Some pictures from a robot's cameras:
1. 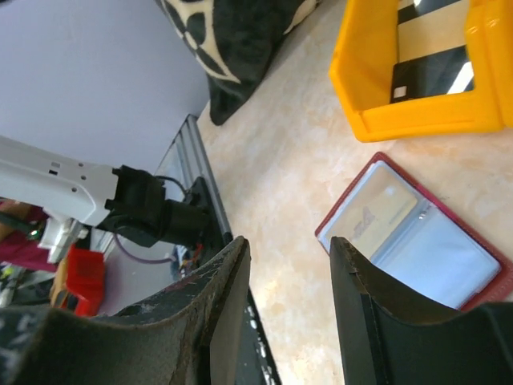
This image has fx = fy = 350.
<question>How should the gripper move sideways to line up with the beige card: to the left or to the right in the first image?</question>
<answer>right</answer>
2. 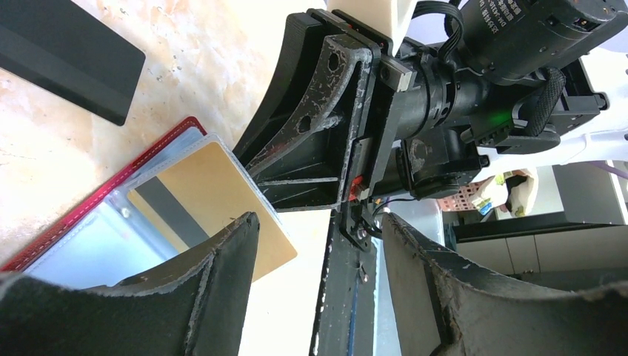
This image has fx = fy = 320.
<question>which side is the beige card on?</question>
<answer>left</answer>
